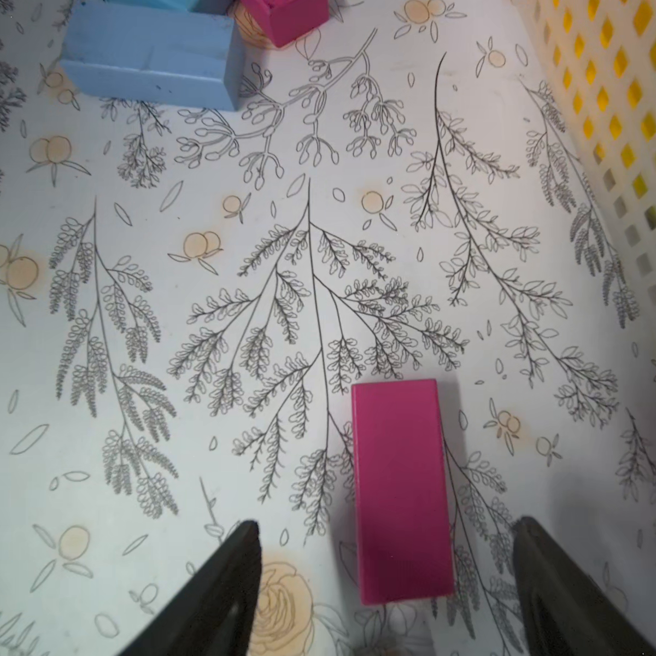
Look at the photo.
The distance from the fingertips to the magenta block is 1 inch.
